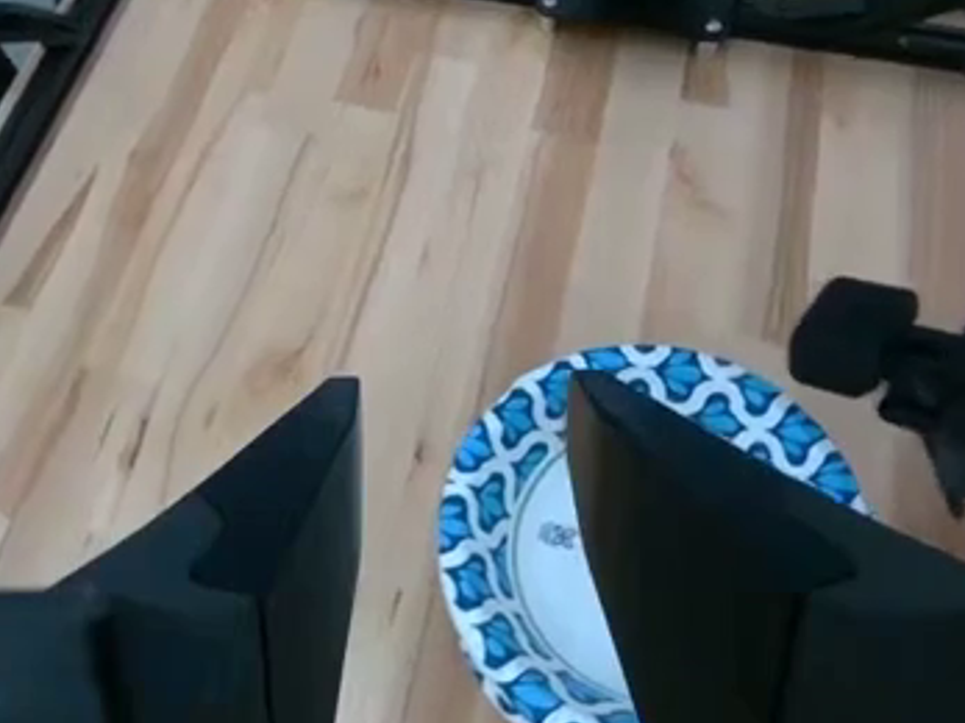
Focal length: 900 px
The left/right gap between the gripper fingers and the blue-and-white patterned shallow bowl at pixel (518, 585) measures 5.5 centimeters to the right.
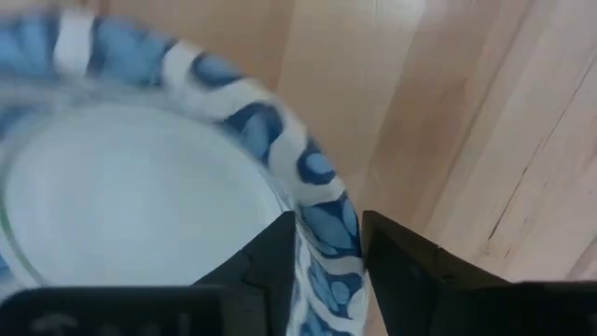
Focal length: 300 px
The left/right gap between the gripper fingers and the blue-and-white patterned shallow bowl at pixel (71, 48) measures 6.9 centimeters to the left.
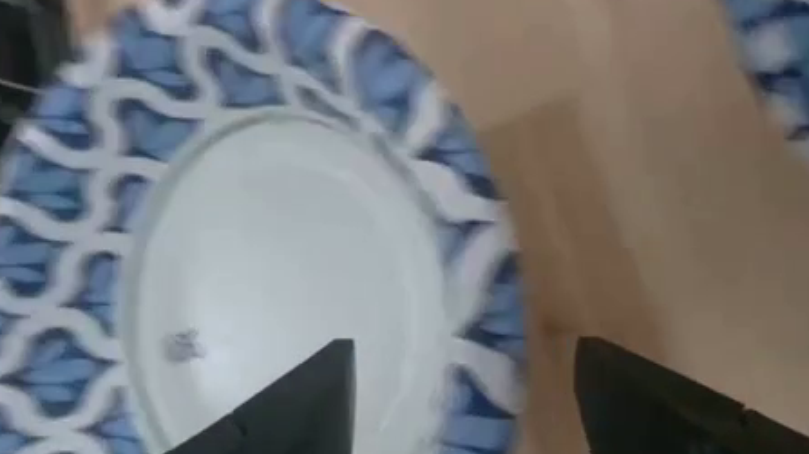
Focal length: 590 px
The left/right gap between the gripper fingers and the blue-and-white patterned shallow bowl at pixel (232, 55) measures 5.8 centimeters to the left.
